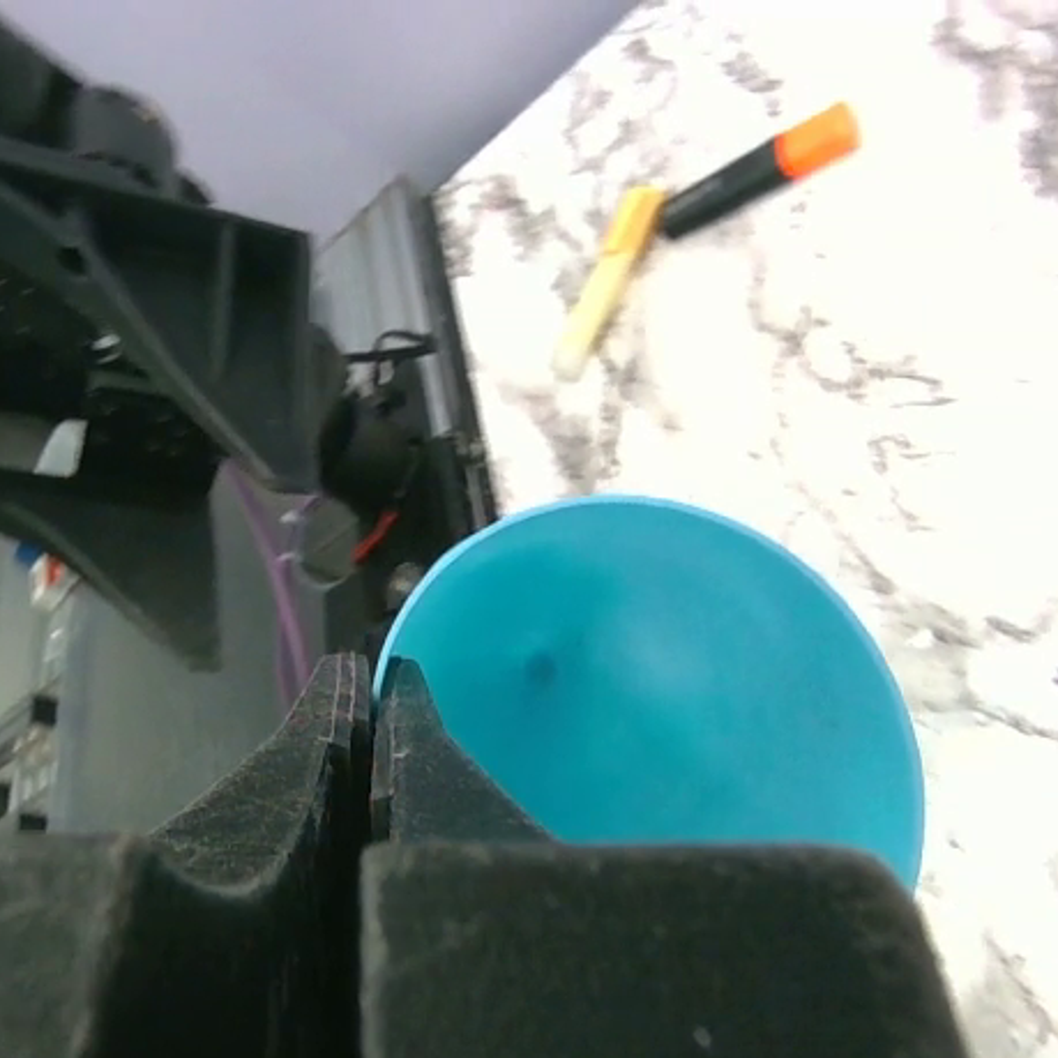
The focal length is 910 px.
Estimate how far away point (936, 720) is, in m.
0.327
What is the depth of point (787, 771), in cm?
15.6
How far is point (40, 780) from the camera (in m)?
0.832
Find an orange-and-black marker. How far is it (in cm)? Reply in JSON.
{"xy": [812, 144], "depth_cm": 44.1}
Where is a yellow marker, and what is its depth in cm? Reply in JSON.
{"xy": [632, 224], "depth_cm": 51.2}
